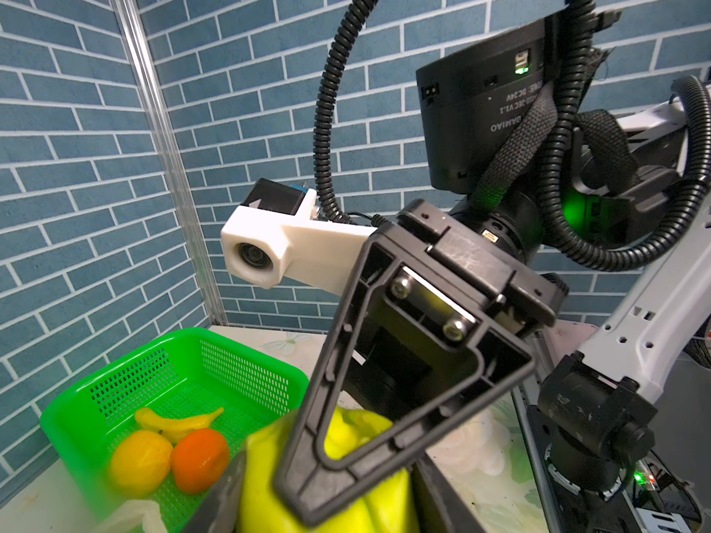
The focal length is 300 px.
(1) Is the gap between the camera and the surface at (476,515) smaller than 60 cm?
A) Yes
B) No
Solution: A)
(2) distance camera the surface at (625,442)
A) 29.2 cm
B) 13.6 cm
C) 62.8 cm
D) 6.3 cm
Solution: A)
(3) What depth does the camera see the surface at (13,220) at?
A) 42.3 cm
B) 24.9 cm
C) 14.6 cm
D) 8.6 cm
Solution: A)
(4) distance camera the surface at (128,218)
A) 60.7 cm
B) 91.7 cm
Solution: A)
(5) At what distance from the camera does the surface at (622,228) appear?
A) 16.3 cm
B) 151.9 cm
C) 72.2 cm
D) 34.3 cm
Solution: A)
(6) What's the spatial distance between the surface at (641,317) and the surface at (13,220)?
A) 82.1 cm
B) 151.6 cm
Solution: A)
